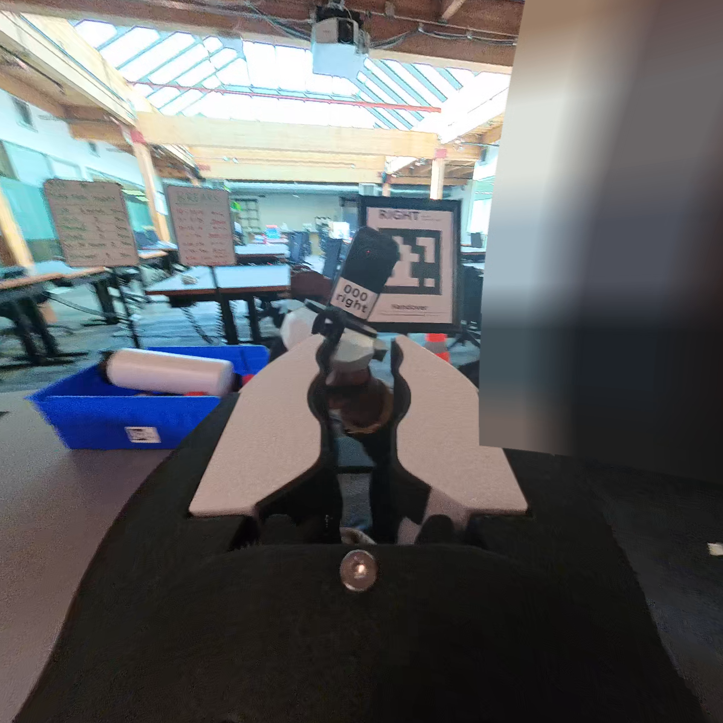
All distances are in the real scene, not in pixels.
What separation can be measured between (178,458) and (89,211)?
5.472 feet

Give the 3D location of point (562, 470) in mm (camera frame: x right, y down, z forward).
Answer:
(47, 25, 71)

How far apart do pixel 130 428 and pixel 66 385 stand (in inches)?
5.72

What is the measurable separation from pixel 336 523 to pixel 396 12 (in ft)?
16.107

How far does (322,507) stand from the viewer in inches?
12.85

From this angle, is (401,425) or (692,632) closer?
(401,425)

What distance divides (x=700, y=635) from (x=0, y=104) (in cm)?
775.0

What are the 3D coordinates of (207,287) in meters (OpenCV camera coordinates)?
(-0.863, -0.417, 1.702)

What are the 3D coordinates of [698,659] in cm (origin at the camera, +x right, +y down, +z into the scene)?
(15.9, 14.1, 14.3)

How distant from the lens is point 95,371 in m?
0.540

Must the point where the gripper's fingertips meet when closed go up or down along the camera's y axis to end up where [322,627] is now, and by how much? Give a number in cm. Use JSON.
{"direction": "down", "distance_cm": 4.8}

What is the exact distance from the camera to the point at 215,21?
3.022m

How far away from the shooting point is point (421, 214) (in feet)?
2.303

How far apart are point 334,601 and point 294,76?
6554mm

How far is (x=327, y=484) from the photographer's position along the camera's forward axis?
7.6cm

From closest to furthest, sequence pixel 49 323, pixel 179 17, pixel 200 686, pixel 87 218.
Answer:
pixel 200 686
pixel 87 218
pixel 179 17
pixel 49 323

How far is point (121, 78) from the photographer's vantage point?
470.2cm

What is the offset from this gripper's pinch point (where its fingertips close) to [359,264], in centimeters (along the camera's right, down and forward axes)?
(-0.1, -8.0, 13.7)

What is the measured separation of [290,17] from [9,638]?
474.5cm

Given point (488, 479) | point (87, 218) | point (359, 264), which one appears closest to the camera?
point (488, 479)

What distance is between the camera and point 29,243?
477.9 cm

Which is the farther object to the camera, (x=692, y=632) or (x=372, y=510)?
(x=372, y=510)

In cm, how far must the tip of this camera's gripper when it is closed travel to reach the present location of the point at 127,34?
674.5

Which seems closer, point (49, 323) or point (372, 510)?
point (372, 510)

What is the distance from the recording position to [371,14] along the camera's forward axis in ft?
10.491

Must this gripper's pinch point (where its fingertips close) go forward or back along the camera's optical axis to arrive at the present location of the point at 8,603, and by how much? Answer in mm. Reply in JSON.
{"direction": "forward", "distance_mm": 139}

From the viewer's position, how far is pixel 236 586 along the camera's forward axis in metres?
0.047
